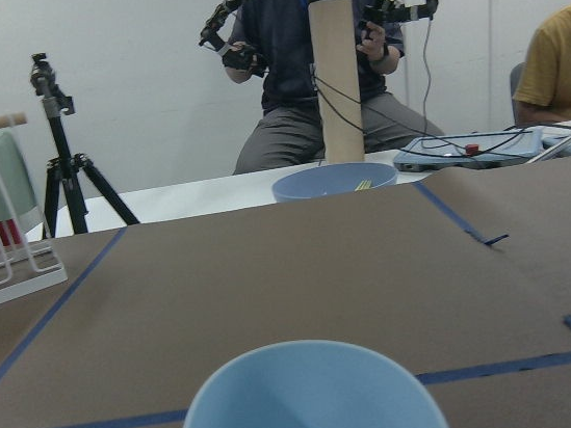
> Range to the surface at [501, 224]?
approximately 50.7 cm
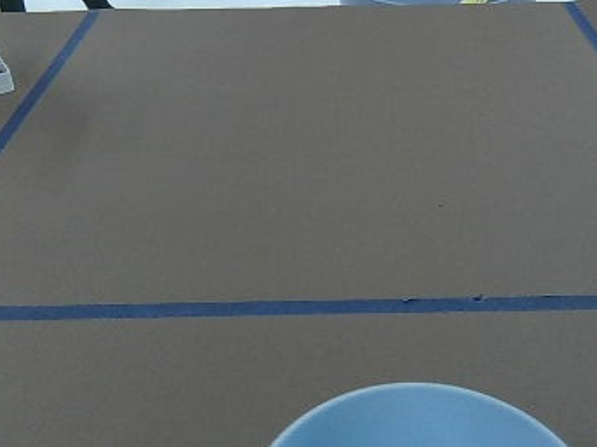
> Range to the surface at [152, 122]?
approximately 51.7 cm
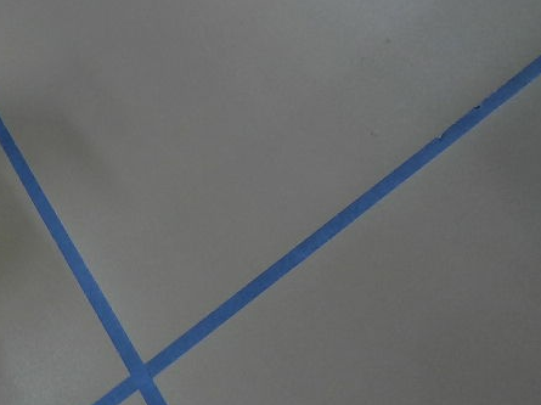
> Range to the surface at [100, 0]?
approximately 42.6 cm
